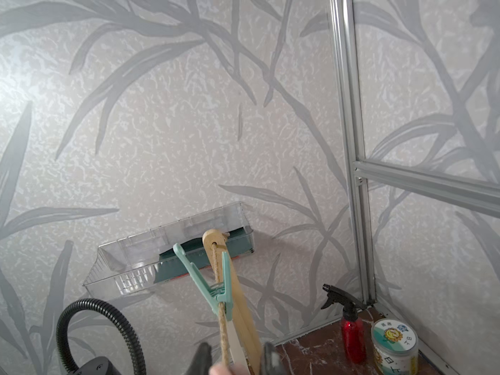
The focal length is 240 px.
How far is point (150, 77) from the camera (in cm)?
47.8
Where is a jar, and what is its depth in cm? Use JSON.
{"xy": [394, 337], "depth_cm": 50.8}
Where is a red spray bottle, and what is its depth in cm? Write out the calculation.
Location: (337, 295)
Opposite edges: (332, 286), (365, 350)
Span in the image = √((365 - 332)² + (350 - 286)²) = 72 px
Actual span ≈ 17.1 cm
Depth = focal length × actual span / span in the image = 240 × 17.1 / 72 = 57.0 cm
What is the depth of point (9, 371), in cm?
62.7
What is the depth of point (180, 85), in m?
0.492
